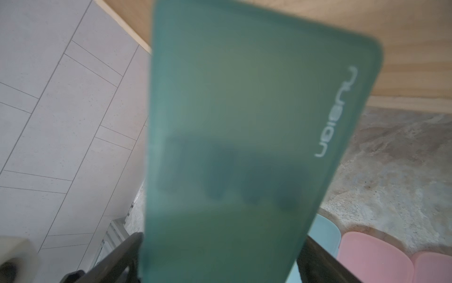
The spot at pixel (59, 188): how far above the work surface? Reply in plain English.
Measured up from the work surface, the spot at pixel (59, 188) is at 19.0 centimeters.
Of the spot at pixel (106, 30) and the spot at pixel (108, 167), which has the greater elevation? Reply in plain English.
The one that's higher is the spot at pixel (106, 30).
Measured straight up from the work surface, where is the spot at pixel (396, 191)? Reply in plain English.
Measured up from the work surface, the spot at pixel (396, 191) is at 0.0 centimeters.
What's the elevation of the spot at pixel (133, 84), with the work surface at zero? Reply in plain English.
Measured up from the work surface, the spot at pixel (133, 84) is at 12.9 centimeters.
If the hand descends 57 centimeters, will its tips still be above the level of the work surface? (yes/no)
No
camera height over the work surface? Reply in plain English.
The camera is 34.8 centimeters above the work surface.
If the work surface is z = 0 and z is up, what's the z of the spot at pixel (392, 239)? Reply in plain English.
Relative to the work surface, the height of the spot at pixel (392, 239) is 0.0 centimeters.
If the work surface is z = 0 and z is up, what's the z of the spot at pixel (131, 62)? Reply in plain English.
Measured up from the work surface, the spot at pixel (131, 62) is at 16.0 centimeters.
